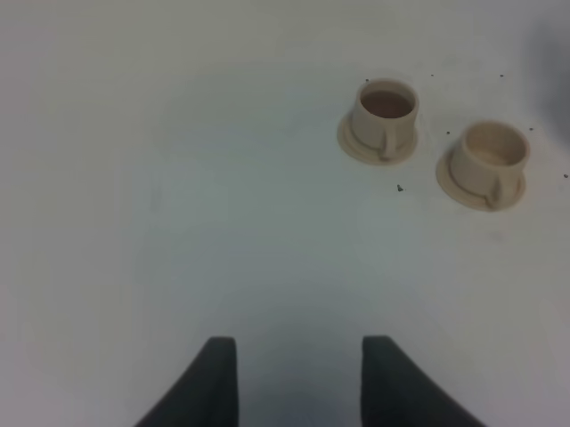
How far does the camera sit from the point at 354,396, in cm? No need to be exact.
~36 centimetres
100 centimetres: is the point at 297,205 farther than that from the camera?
No
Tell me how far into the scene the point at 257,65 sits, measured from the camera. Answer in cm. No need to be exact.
~55 centimetres
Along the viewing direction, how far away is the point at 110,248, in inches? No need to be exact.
~17 inches
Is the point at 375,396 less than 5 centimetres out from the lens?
No
